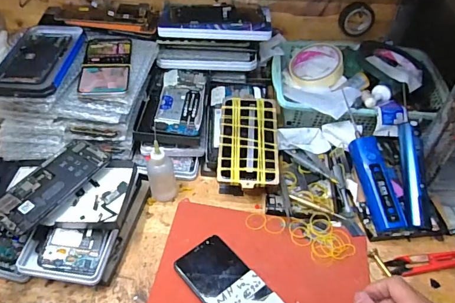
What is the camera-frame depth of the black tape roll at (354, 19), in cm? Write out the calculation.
Edge pixels: (338, 19), (375, 19)
Physical size across the line of sight ≈ 6.4 cm
Size in pixels = 375 - 338 = 37 px
Focal length ≈ 390 px
Depth = focal length * physical size / size in pixels = 390 * 6.4 / 37 = 67.5 cm
